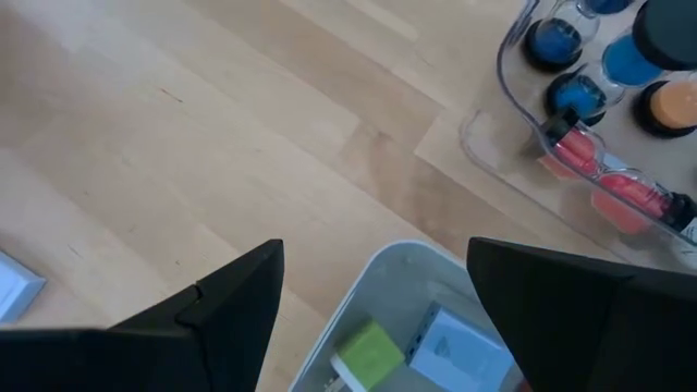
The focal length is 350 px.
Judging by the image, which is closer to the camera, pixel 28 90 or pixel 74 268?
pixel 74 268

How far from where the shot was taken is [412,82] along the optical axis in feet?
0.951

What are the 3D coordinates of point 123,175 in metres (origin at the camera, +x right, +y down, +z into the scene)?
(-0.178, -0.015, 0.280)

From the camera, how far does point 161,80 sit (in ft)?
0.965

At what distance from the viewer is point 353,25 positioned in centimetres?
30.0

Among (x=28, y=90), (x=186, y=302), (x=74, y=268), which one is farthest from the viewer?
(x=28, y=90)

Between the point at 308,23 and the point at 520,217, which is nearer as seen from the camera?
the point at 520,217

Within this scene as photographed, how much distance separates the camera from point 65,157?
0.284 m

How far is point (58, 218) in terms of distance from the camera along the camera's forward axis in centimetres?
27.5

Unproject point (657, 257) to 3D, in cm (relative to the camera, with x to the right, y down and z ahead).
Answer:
(22.7, 4.6, 25.5)

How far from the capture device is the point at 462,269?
192 mm

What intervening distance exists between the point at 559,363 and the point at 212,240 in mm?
247

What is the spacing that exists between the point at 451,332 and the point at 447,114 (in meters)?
0.164

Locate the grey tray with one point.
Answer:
[375,271]

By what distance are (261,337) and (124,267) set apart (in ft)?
0.770

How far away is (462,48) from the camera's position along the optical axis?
295mm

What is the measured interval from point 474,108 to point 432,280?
0.463 ft

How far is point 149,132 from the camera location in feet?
0.939
